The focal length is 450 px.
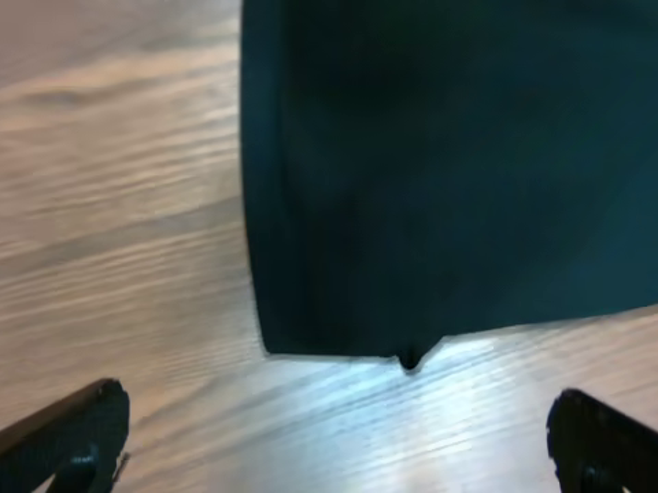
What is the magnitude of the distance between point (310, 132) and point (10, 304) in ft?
0.578

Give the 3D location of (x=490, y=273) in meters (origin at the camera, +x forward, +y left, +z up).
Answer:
(0.209, -0.077, -0.013)

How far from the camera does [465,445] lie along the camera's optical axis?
0.246m

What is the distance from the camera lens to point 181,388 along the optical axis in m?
0.240

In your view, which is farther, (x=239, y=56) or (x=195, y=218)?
(x=195, y=218)

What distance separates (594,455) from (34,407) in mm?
274

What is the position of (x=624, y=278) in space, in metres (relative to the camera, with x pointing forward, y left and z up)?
(0.211, -0.144, -0.016)

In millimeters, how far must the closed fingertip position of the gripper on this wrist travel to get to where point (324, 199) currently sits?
121

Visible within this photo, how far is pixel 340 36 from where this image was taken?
18.4 cm

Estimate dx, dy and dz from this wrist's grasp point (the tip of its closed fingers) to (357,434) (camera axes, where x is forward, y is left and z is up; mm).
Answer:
(151, -14, -71)

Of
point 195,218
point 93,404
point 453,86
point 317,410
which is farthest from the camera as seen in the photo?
point 317,410

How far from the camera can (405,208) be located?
20.3cm

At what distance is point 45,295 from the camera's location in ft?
0.741

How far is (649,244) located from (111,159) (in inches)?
10.02

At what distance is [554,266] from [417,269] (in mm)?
66

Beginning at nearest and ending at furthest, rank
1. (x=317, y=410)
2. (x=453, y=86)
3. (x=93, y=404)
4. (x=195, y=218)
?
(x=93, y=404) → (x=453, y=86) → (x=195, y=218) → (x=317, y=410)

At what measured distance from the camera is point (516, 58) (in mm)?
180

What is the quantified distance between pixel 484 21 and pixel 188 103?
12.9cm

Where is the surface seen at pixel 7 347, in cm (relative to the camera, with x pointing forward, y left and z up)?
(23.6, 16.8, -5.3)

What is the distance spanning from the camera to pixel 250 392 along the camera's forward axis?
240 mm

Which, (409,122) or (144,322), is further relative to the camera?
(144,322)

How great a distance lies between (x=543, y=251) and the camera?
20.6 cm

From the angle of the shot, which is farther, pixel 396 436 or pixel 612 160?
pixel 396 436

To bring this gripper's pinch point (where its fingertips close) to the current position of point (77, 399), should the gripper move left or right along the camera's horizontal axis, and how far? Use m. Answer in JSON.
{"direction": "left", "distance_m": 0.047}

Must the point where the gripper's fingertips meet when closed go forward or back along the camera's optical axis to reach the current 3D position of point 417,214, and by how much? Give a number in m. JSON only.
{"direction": "forward", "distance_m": 0.108}

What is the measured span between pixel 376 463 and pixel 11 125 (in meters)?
0.250

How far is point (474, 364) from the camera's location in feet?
0.756
